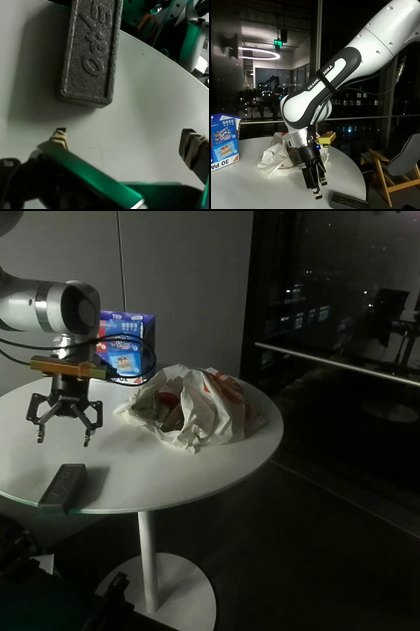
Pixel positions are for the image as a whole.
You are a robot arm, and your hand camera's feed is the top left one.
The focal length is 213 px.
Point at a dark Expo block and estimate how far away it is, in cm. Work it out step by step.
Location: (88, 55)
Endpoints: (65, 49), (116, 54)
Span in pixels = sqrt((116 - 65)**2 + (54 - 49)**2) = 51 px
Actual span ~ 4.9 cm
Distance from the camera = focal length * actual span / span in pixels = 213 * 4.9 / 51 = 20.5 cm
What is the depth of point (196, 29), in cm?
35.0
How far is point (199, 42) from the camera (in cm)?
34.3
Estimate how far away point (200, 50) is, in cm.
34.5
